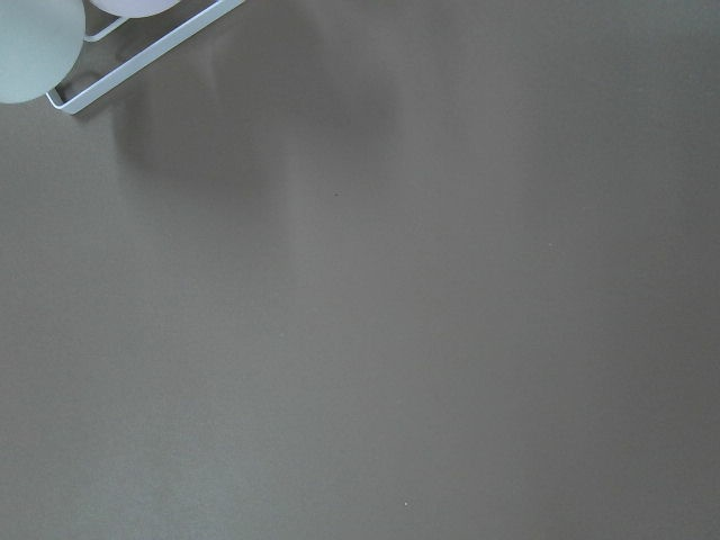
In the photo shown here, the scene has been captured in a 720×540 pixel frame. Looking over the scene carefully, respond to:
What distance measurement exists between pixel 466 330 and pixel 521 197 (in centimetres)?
9.2

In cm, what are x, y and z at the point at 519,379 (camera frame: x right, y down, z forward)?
(10.3, 6.9, 33.9)

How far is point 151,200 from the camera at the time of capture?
348mm

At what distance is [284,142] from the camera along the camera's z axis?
0.341 meters

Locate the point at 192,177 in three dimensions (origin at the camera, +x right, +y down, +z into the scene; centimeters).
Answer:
(-11.1, -6.3, 34.5)

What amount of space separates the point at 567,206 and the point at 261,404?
0.778 feet

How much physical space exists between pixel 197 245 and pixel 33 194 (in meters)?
0.118

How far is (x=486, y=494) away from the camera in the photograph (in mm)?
344

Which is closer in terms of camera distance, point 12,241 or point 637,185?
point 637,185

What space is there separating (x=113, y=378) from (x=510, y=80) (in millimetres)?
327

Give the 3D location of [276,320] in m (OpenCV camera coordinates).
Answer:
(-0.056, 0.031, 0.347)

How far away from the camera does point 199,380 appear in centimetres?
35.2

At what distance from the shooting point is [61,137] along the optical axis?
13.74 inches

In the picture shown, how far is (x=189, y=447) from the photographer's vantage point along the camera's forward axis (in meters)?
0.354

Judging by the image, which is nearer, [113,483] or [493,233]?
[493,233]

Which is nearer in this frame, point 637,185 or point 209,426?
point 637,185

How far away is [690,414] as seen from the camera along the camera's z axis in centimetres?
33.4

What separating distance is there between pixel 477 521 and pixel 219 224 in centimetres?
26.0

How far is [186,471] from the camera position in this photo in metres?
0.355

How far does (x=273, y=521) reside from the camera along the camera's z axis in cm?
35.3

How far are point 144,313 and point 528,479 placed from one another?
0.277 metres
